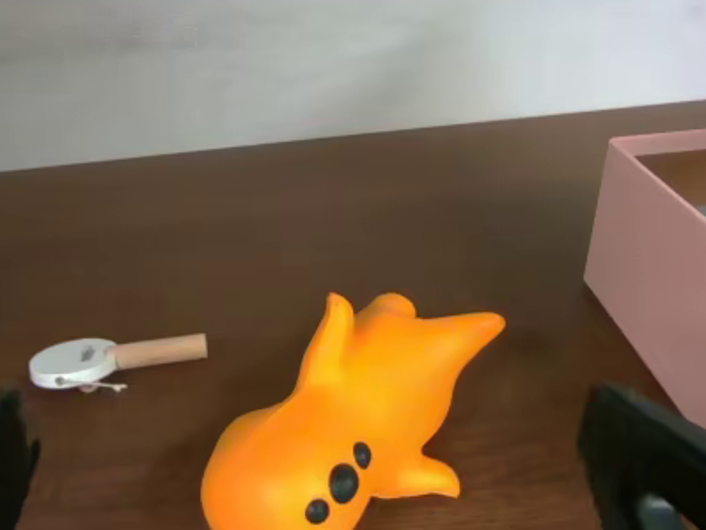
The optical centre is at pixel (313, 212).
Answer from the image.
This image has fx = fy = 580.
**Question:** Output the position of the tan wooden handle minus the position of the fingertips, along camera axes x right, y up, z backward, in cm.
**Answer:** [-8.1, -4.8, -24.5]

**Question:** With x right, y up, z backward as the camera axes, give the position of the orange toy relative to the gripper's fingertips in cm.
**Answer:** [0.2, -5.6, -11.8]

